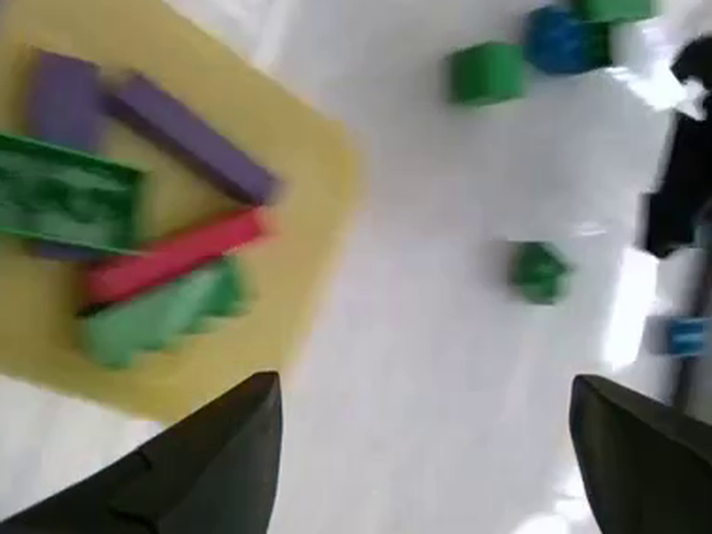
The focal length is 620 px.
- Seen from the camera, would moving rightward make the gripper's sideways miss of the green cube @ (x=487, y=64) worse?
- no
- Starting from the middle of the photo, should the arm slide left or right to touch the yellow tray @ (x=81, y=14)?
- left
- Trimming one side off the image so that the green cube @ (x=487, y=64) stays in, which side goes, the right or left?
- left
